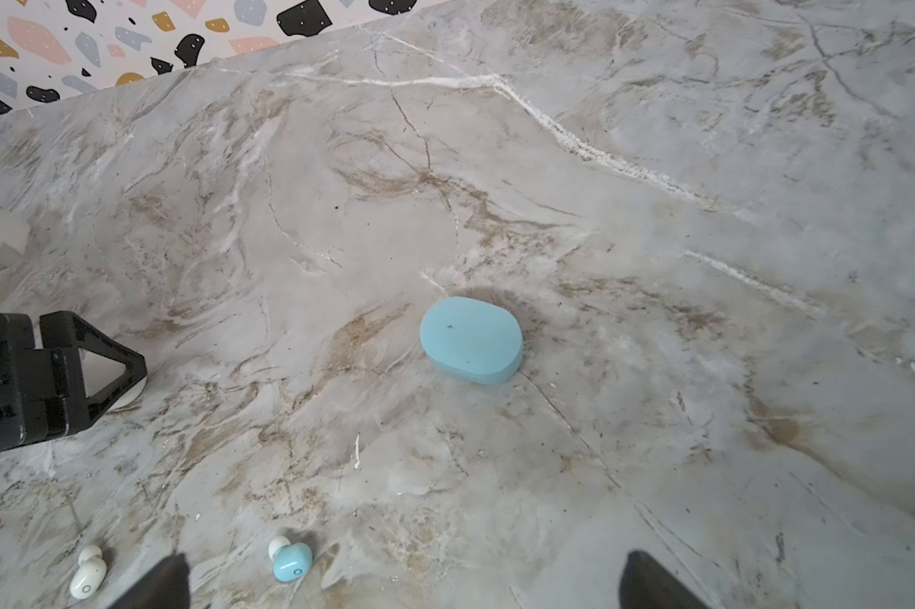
the white earbud at (90, 574) left or right of hand	Left
forward gap from the jaw tips along the tool axis to the white earbud at (90, 574)	12 cm
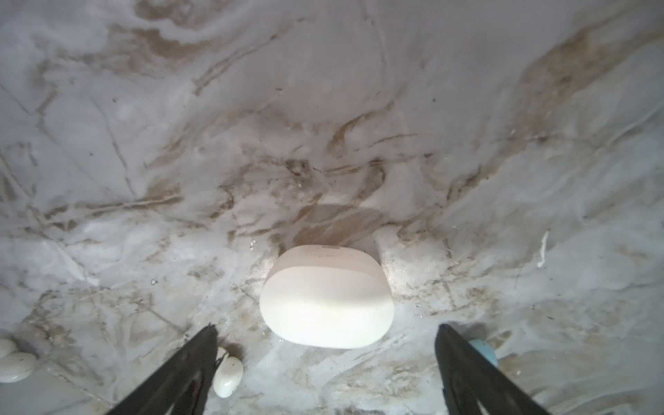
forward gap from the jaw tips along the tool axis to the white charging case at (326, 296)	1 cm
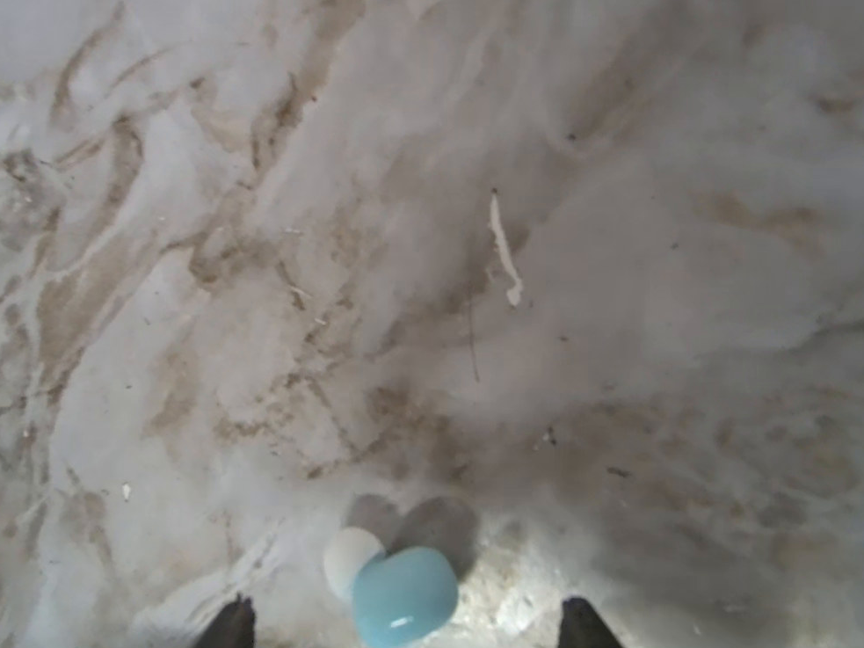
forward gap from the jaw tips along the tool axis to the thin white scrap at (504, 251)	4 cm
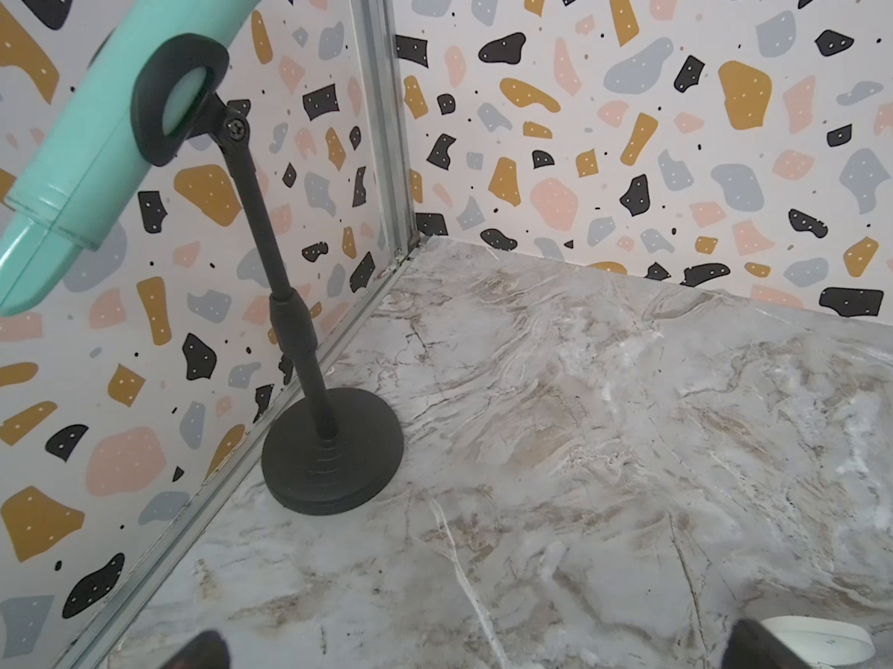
forward gap from the jaw tips along the tool axis to the black stand at (332, 453)	26 cm
